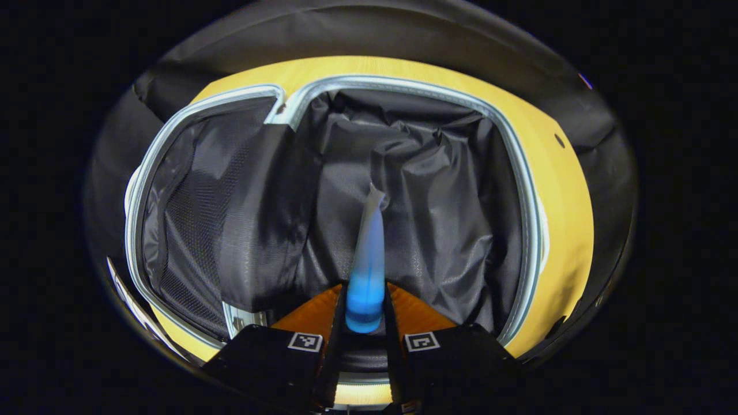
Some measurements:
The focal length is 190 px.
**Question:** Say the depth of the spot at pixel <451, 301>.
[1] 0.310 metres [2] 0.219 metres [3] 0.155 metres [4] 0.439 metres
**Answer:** 3

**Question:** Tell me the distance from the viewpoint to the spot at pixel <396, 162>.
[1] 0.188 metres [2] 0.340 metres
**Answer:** 1

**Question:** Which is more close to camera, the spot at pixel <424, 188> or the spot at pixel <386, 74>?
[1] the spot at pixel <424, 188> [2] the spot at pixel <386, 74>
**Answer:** 1

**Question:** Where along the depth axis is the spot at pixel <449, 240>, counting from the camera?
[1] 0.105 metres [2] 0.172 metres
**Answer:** 2

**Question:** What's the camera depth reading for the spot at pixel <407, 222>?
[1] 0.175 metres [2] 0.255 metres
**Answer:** 1

